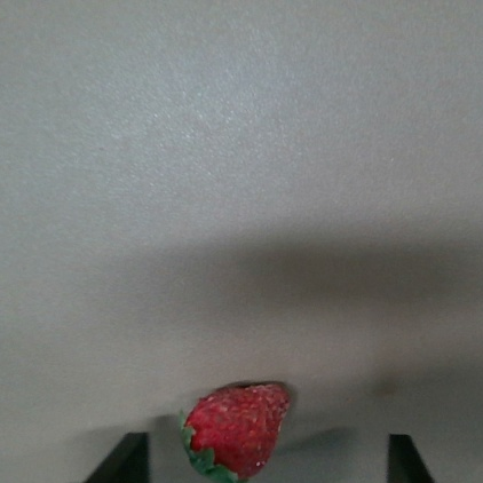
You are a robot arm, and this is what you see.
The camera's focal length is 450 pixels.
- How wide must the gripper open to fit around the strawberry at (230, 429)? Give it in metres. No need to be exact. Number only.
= 0.03
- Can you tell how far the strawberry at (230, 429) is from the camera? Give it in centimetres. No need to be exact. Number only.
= 13
